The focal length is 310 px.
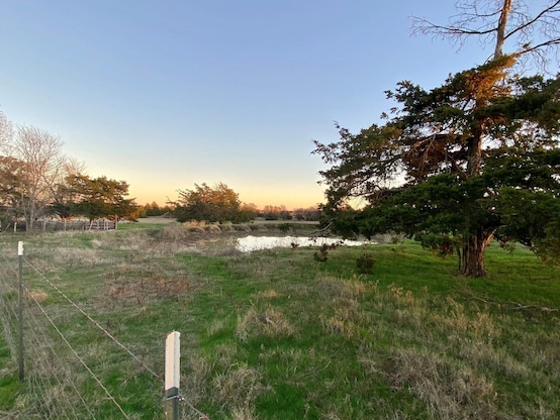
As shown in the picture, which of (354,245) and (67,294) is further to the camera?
(354,245)

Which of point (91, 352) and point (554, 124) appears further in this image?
point (554, 124)

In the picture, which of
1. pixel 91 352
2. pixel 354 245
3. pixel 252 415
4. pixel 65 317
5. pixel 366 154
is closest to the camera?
pixel 252 415

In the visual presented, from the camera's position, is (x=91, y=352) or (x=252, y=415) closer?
(x=252, y=415)

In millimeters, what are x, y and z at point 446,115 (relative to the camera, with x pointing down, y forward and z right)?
(-2666, 8802, 4699)

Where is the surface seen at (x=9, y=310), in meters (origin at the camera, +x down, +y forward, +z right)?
(2.13, 6.37, -5.70)

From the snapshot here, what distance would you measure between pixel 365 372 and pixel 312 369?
0.67 metres

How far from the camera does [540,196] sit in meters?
5.87

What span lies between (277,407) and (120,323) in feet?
13.4

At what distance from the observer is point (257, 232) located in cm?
3973

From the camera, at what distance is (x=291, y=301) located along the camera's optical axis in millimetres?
7536

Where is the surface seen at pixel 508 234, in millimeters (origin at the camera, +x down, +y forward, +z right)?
(578, 7212, 5284)

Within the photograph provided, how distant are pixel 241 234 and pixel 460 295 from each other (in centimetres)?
2982

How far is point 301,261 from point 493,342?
9.47 metres

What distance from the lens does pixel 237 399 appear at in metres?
3.39

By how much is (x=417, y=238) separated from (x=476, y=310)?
2.00 m

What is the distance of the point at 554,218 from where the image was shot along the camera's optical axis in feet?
17.5

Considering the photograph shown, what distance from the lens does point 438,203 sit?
8.08m

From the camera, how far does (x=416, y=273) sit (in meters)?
11.2

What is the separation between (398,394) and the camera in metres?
3.53

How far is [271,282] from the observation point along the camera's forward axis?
1003 cm

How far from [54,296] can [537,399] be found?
956 centimetres

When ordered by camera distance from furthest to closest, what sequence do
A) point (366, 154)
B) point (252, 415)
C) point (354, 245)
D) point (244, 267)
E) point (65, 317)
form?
point (354, 245), point (244, 267), point (366, 154), point (65, 317), point (252, 415)
